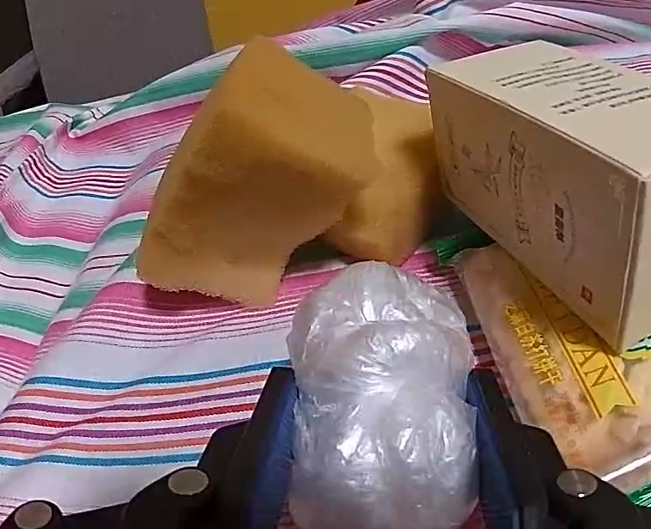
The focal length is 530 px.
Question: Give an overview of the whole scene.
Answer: A gripper holds a bundle of clear, crinkled plastic above a striped cloth. Beyond it are tan, spongy-looking pieces, with a cream carton and a clear packet with yellow lettering to the right.

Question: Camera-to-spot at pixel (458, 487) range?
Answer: Roughly 9.4 cm.

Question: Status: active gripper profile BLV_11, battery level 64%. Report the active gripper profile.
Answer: The active gripper profile is BLV_11.

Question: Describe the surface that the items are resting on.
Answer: The items are resting on a white cloth with colorful stripes, including pink, green and blue.

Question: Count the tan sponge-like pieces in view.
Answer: There are two tan sponge-like pieces.

